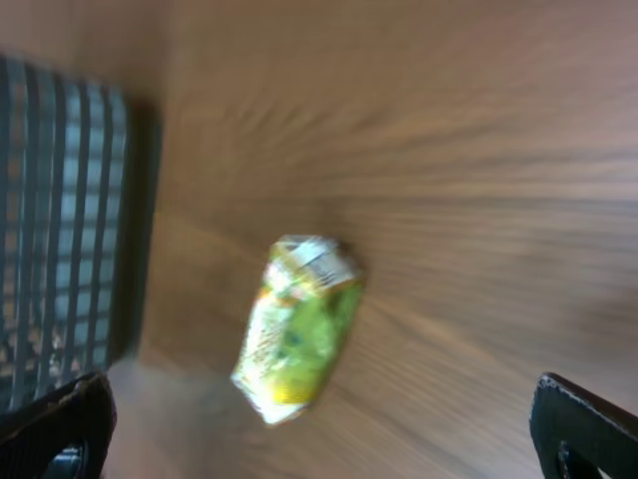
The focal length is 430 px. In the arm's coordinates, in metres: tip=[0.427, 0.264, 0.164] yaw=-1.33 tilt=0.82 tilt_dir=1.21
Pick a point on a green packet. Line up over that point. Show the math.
Green packet: at (299, 323)
Spot straight below the gripper: (540, 306)
Error right in the image ≈ -0.143 m
Error up in the image ≈ -0.023 m
Image right, in the arm's axes = (cos(yaw), sin(yaw)) = (cos(-1.33), sin(-1.33)) = (0.238, -0.971)
Image up, in the arm's axes = (-sin(yaw), cos(yaw)) = (0.971, 0.238)
Move = error right × image right + error up × image up = -0.143 × (0.238, -0.971) + (-0.023) × (0.971, 0.238) = (-0.056, 0.133) m
Target = tip + move = (0.427, 0.264) + (-0.056, 0.133) = (0.371, 0.397) m
Distance to move = √((-0.056)² + 0.133²) = 0.144 m
Lined up before the move (within 0.02 m)? 0.144 ≥ 0.02, so no
